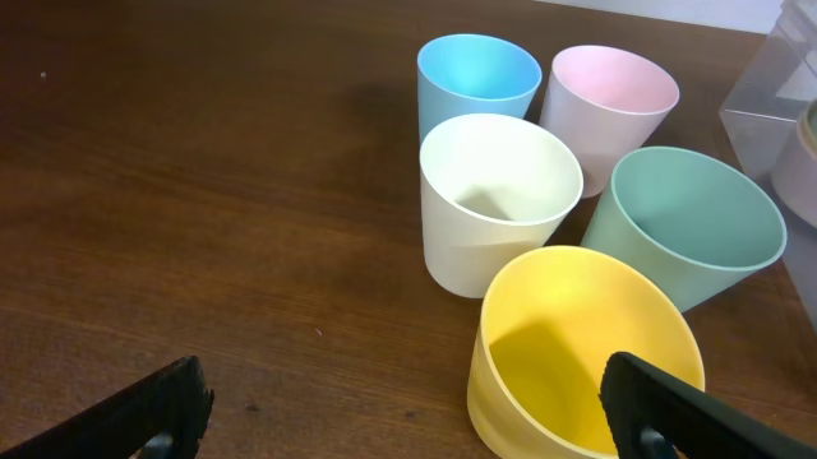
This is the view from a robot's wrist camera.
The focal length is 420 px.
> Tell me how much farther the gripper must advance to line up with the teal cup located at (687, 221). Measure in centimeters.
13.9cm.
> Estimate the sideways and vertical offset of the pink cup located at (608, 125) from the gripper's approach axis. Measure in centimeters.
11.5cm to the right, then 2.2cm up.
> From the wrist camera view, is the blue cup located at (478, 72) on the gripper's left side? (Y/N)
N.
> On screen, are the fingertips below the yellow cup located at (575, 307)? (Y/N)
Y.
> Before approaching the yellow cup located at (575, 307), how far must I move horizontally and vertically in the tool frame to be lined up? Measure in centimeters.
7.4cm to the right, then 4.0cm down.
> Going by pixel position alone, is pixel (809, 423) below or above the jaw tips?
Below.
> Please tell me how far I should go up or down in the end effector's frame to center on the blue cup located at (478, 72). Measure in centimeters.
4.5cm up.
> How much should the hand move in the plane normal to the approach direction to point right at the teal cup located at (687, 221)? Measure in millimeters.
156mm to the right, then 25mm down.
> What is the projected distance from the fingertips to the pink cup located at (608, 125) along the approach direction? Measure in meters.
0.170m.
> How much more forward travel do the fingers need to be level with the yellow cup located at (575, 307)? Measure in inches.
3.1in.
